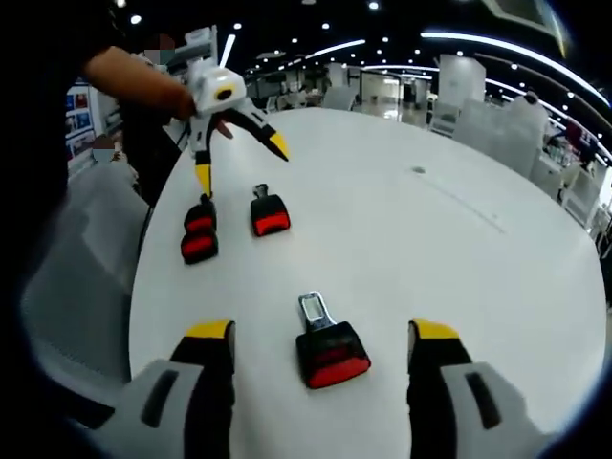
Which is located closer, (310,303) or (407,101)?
(310,303)

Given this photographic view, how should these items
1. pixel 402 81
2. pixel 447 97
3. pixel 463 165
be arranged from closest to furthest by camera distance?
pixel 463 165 → pixel 447 97 → pixel 402 81

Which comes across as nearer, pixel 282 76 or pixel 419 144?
pixel 419 144

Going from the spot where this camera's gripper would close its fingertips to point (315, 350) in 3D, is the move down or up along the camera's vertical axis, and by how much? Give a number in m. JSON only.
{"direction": "down", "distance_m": 0.021}

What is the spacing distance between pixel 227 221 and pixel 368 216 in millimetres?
219

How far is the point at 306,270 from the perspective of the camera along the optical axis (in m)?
0.22

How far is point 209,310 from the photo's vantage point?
0.18 m

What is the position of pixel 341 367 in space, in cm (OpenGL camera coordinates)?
(2.0, -9.3, -11.7)

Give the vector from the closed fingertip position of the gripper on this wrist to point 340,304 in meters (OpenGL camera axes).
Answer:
(0.023, -0.006, -0.059)

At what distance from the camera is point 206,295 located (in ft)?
0.65

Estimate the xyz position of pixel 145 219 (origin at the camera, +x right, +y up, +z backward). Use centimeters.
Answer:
(-38.0, 3.3, -34.0)

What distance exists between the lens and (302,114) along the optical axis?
49.93 inches

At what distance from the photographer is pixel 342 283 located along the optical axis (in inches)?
7.98

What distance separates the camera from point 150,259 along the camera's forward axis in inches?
9.55

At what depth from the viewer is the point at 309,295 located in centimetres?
18.3

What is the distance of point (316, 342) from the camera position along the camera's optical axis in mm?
132

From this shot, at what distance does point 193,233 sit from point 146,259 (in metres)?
0.12

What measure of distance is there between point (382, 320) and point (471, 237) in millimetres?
205

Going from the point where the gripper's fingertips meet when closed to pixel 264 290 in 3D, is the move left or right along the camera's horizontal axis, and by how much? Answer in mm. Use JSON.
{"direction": "left", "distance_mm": 55}

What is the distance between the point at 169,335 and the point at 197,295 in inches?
2.37

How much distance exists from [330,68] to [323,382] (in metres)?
6.77

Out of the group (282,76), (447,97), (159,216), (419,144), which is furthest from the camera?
(282,76)

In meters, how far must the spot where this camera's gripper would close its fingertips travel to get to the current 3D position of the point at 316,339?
0.02

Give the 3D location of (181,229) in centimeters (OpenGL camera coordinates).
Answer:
(-23.0, 0.9, -29.8)

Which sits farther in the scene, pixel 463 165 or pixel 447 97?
pixel 447 97

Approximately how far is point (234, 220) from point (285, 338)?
0.21 meters

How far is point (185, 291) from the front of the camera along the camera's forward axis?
7.87 inches
